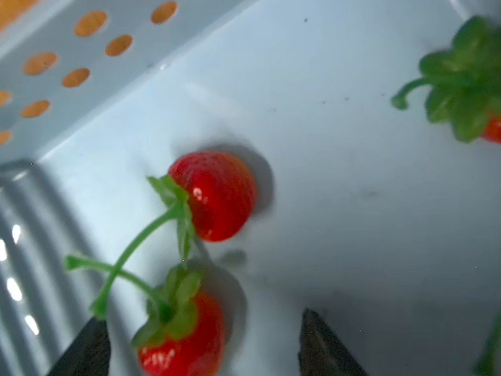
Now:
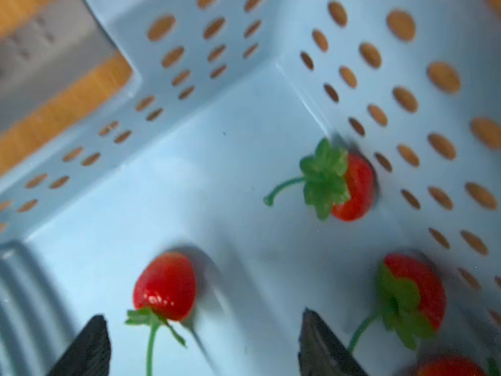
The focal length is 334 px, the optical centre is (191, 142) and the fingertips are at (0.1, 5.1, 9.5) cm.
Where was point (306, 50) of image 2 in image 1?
out of view
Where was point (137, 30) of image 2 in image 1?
out of view
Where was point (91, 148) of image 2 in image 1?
[118, 20]
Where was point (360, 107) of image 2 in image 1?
out of view
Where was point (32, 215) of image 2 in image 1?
[45, 126]
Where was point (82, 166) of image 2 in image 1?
[106, 54]
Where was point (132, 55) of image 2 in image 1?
out of view
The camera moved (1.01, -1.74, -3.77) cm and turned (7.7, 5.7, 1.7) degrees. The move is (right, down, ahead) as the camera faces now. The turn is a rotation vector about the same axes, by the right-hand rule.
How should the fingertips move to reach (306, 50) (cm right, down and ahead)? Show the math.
Match in image 1: out of view, so can't triangulate
Depth by eye ≈ 12.3 cm
Right of the camera ≈ 4.2 cm
Down from the camera ≈ -3.2 cm
From the fingertips = (right, down, depth) - fingertips = (4.2, -3.2, 12.3) - (0.1, 5.1, 9.5) = (4.1, -8.3, 2.8) cm
Between the fingers? no
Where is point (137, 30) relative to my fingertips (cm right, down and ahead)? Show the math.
Match in image 1: out of view, so can't triangulate
Depth by eye ≈ 7.9 cm
Right of the camera = (x - centre x) * depth / focal length = (137 - 191) * 7.9 / 334 = -1.3 cm
Down from the camera = (y - centre y) * depth / focal length = (30 - 142) * 7.9 / 334 = -2.6 cm
From the fingertips = (right, down, depth) - fingertips = (-1.3, -2.6, 7.9) - (0.1, 5.1, 9.5) = (-1.4, -7.7, -1.6) cm
Between the fingers? no
